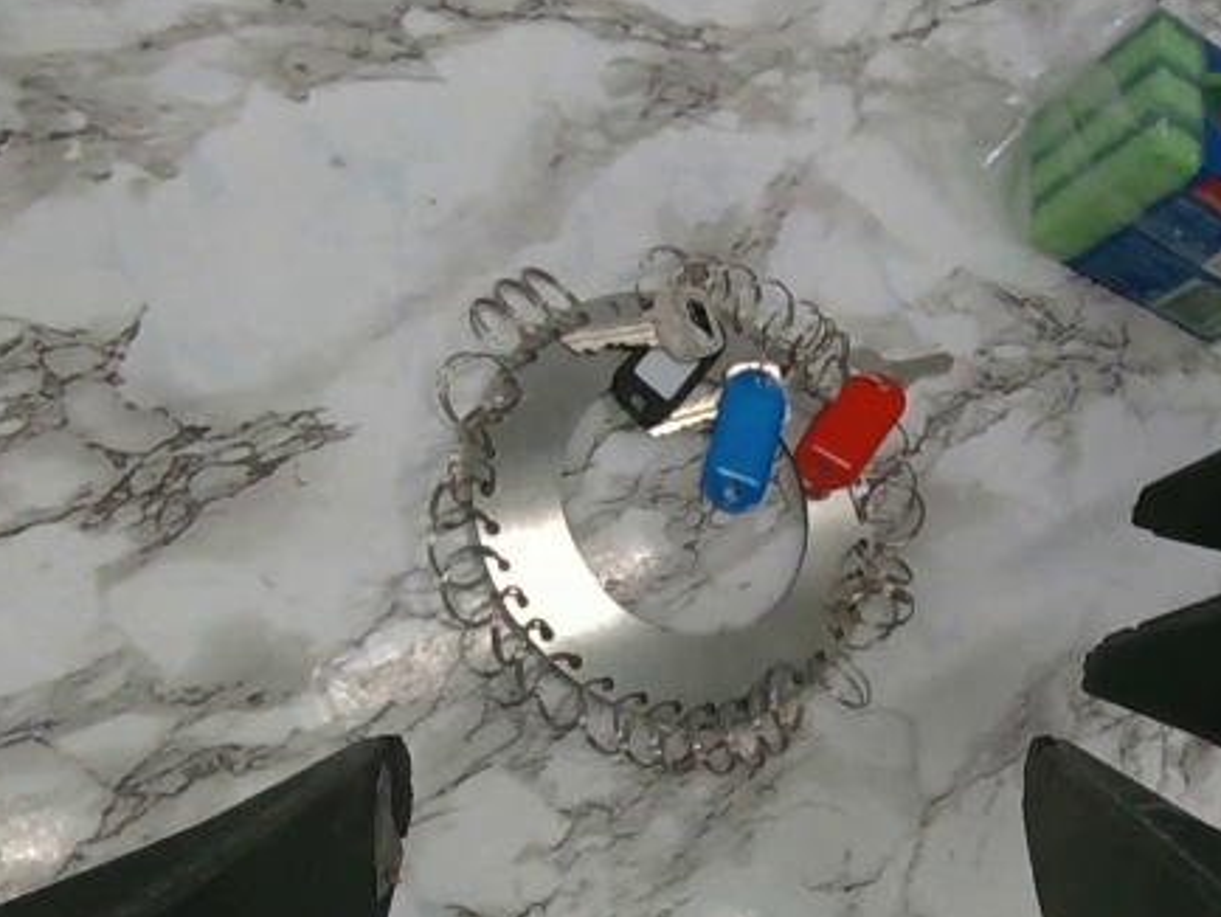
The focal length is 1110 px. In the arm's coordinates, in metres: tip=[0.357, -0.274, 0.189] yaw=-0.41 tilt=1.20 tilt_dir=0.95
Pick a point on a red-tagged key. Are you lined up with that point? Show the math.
Red-tagged key: at (853, 423)
Going straight down, the gripper lands at: (426, 848)
Gap right in the picture ≈ 0.126 m
Gap up in the picture ≈ 0.144 m
Picture right, in the arm's axes = (cos(yaw), sin(yaw)) = (cos(-0.41), sin(-0.41)) = (0.917, -0.399)
Picture up, in the arm's axes = (-sin(yaw), cos(yaw)) = (0.399, 0.917)
Move = gap right × picture right + gap up × picture up = 0.126 × (0.917, -0.399) + 0.144 × (0.399, 0.917) = (0.173, 0.082) m
Goal = tip + move = (0.357, -0.274) + (0.173, 0.082) = (0.530, -0.192) m
Length of the move = √(0.173² + 0.082²) = 0.191 m
Lined up (within 0.02 m)? 0.191 ≥ 0.02, so no
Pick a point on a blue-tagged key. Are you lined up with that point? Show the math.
Blue-tagged key: at (755, 400)
Going straight down, the gripper lands at: (426, 848)
Gap right in the picture ≈ 0.090 m
Gap up in the picture ≈ 0.146 m
Picture right, in the arm's axes = (cos(yaw), sin(yaw)) = (cos(-0.41), sin(-0.41)) = (0.917, -0.399)
Picture up, in the arm's axes = (-sin(yaw), cos(yaw)) = (0.399, 0.917)
Move = gap right × picture right + gap up × picture up = 0.090 × (0.917, -0.399) + 0.146 × (0.399, 0.917) = (0.141, 0.098) m
Goal = tip + move = (0.357, -0.274) + (0.141, 0.098) = (0.498, -0.176) m
Length of the move = √(0.141² + 0.098²) = 0.172 m
Lined up (within 0.02 m)? 0.172 ≥ 0.02, so no
